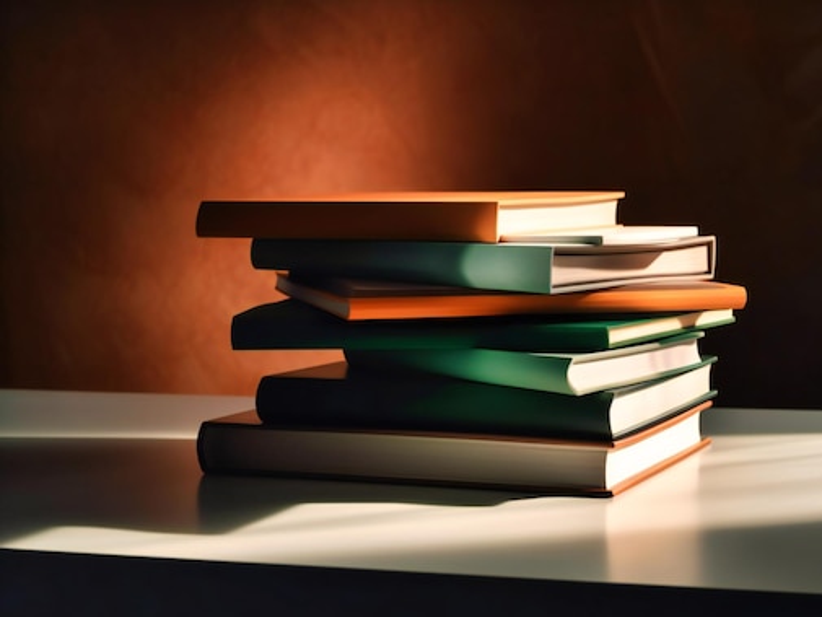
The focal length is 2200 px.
The orange book cover at (505, 301): how long in mm? Roughly is fine.
~248 mm

Length of the bottom book at (448, 456) (longest side) in mm? Roughly is fine.
~271 mm

Longest visible extent of the top book at (411, 214) in mm? Roughly is fine.
~225 mm

